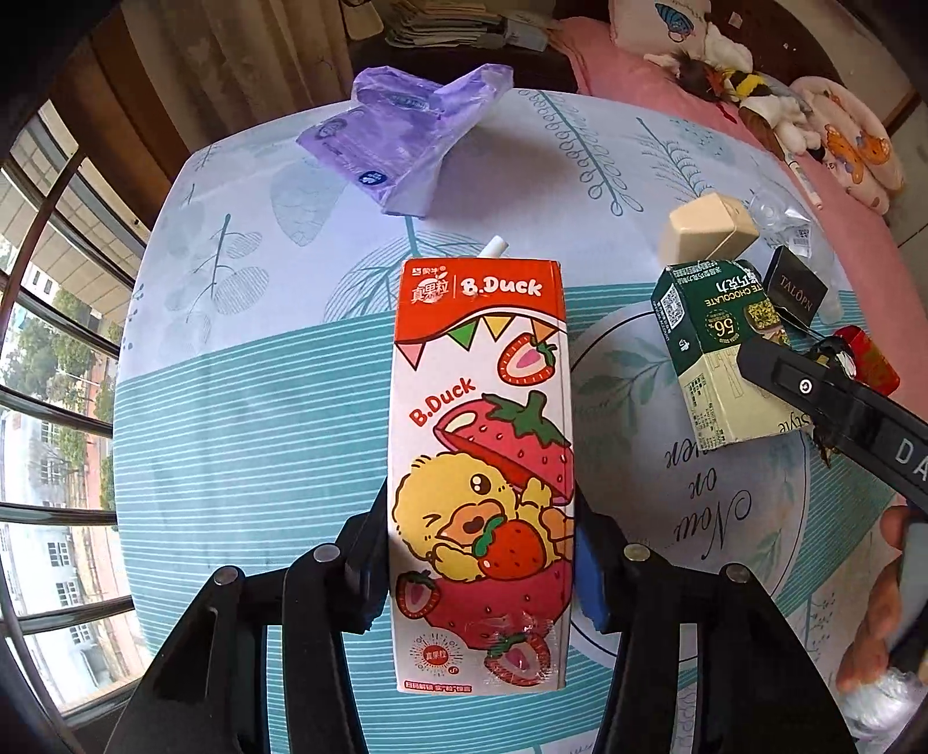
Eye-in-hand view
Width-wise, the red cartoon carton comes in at 45 mm.
